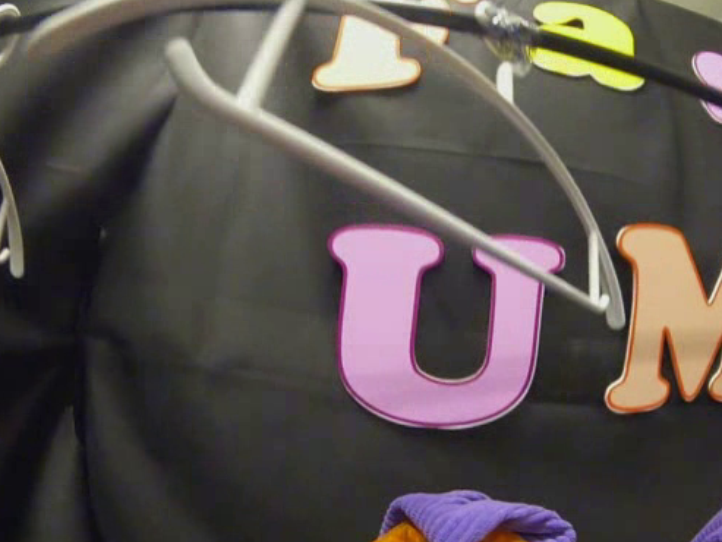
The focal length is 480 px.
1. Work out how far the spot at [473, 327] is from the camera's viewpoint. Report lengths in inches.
In camera coordinates, the spot at [473, 327] has a depth of 21.7 in.
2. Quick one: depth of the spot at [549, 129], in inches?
The spot at [549, 129] is at a depth of 23.3 in.
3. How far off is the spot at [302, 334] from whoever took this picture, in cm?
The depth of the spot at [302, 334] is 55.4 cm.
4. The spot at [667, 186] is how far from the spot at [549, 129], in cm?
The real-world distance between the spot at [549, 129] and the spot at [667, 186] is approximately 19.6 cm.
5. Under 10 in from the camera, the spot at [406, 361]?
no
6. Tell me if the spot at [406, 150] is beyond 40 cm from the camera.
yes
